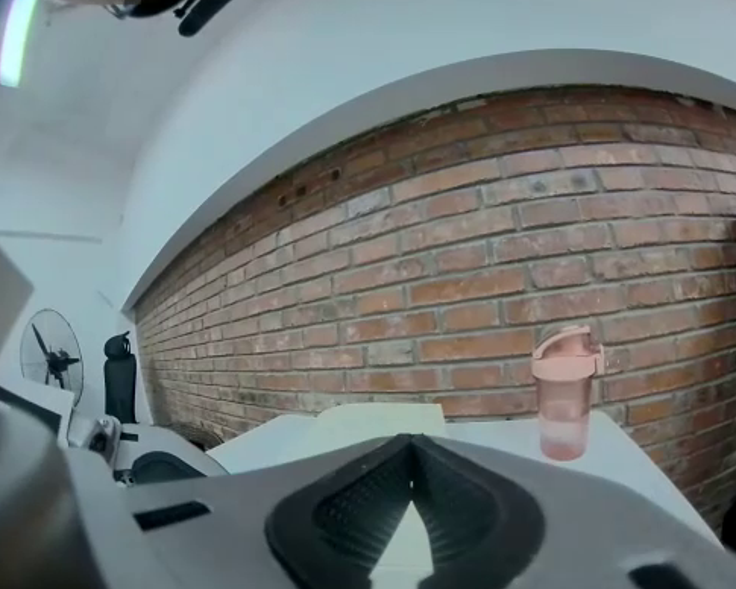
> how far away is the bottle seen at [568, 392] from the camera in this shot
Looks like 0.202 m.
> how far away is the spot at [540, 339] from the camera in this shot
Looks like 0.333 m.
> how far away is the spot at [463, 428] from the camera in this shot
Looks like 0.367 m.
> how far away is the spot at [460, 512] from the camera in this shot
Looks like 0.054 m.
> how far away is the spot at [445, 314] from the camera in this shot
Looks like 0.425 m.
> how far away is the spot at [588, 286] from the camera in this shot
Looks like 0.296 m.
